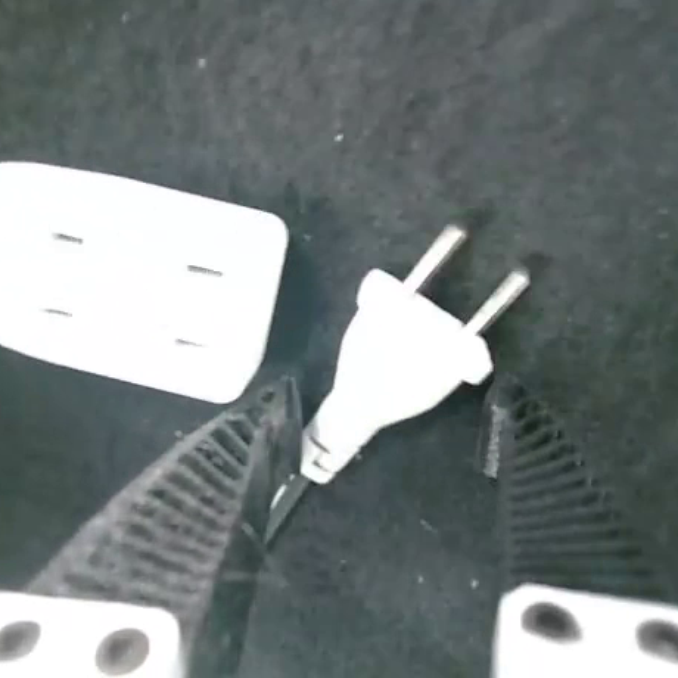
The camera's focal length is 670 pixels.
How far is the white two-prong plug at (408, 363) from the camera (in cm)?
11.7
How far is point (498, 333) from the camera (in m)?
0.120
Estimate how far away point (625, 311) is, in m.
0.118
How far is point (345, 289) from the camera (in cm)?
12.1
